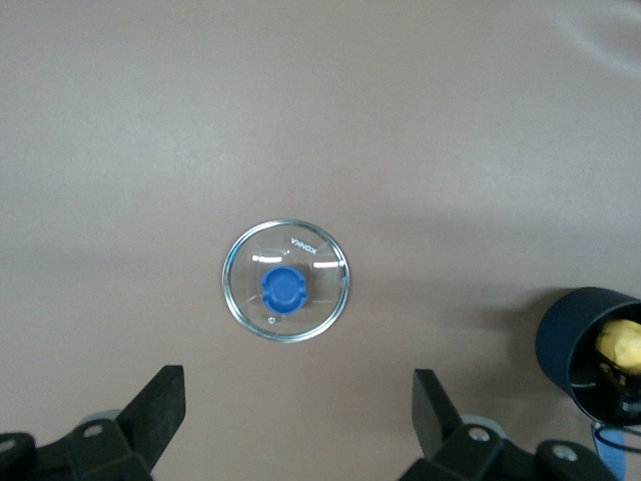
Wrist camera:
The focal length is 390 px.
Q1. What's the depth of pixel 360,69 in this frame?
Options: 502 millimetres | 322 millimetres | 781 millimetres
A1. 502 millimetres

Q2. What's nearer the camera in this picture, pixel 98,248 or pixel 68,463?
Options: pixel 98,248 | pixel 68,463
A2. pixel 68,463

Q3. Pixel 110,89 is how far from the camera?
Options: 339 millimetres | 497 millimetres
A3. 497 millimetres

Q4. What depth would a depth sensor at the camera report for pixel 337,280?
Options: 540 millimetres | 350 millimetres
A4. 540 millimetres

